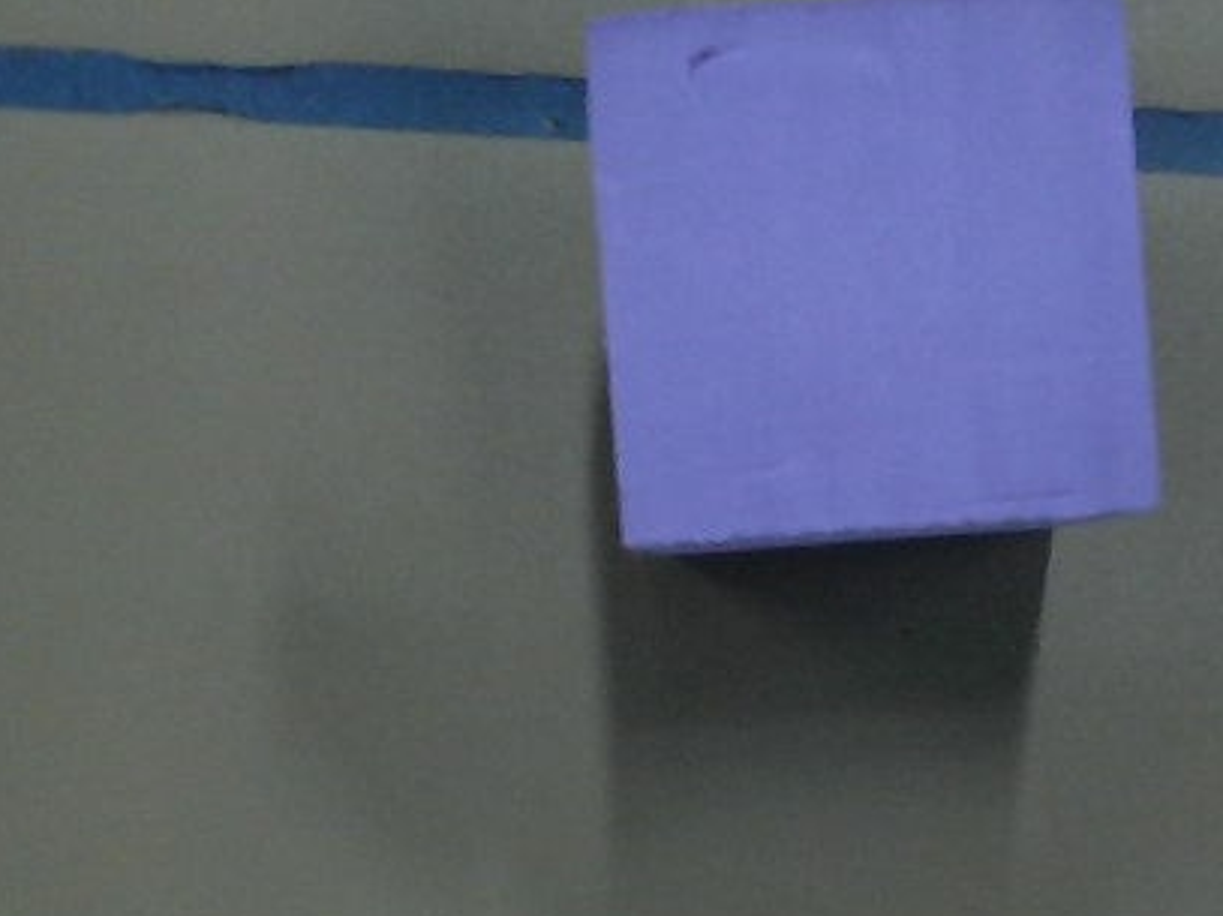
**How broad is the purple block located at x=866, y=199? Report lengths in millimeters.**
59 mm

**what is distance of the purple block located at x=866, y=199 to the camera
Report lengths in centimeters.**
15.4 cm

